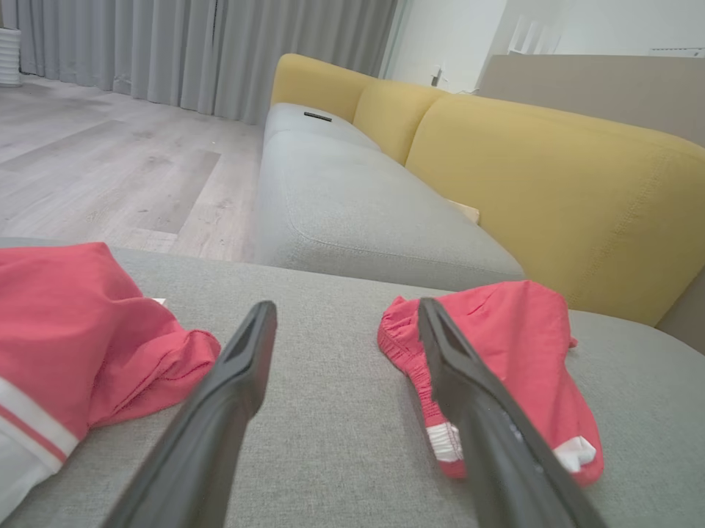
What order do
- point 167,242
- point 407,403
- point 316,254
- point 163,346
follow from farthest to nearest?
point 167,242 → point 316,254 → point 407,403 → point 163,346

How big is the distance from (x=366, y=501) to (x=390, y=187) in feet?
2.781

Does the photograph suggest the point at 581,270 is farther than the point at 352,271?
Yes

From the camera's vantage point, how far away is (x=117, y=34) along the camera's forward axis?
114.08 inches

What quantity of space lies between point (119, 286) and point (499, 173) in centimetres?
102.6

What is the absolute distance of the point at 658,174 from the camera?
65.5 cm

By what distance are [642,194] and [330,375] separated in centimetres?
71.0

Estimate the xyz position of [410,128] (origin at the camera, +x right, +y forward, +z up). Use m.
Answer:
(0.267, 1.696, 0.627)

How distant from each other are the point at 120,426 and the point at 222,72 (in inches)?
144.13

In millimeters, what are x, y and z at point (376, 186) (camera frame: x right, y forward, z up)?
(60, 924, 196)

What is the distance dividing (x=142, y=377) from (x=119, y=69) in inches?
149.37

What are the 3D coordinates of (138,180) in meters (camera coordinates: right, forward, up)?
(-0.905, 1.502, 0.353)

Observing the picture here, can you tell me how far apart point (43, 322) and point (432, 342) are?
18.4cm

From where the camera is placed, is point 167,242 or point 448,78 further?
point 448,78

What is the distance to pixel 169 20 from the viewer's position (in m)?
2.941

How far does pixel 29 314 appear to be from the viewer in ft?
0.536

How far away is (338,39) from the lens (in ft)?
10.820

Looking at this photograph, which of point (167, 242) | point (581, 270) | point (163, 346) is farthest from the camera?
point (167, 242)

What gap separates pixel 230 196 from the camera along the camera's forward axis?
1.608 meters

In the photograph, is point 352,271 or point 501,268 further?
point 501,268

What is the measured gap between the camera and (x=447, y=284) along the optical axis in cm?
69.8

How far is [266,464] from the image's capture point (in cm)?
20.1

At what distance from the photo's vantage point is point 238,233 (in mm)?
1303
